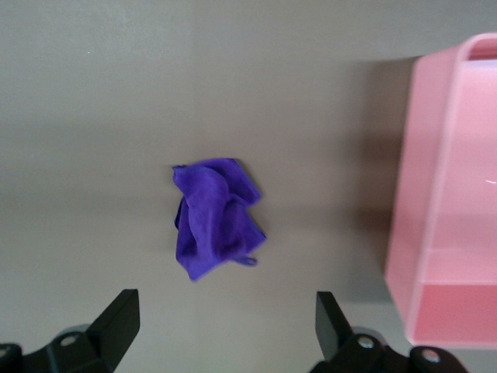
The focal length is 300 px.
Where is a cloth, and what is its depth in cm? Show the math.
Pixel: (214, 217)
Endpoints: (211, 159), (222, 262)
Apparent size = sqrt((222 - 211)^2 + (262 - 159)^2) = 104 px
True size: about 12.5 cm
Distance from the camera = focal length * true size / apparent size = 300 * 12.5 / 104 = 36.1 cm
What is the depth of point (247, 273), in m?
0.44
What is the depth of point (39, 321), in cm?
49.5
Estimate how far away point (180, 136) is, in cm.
37.5
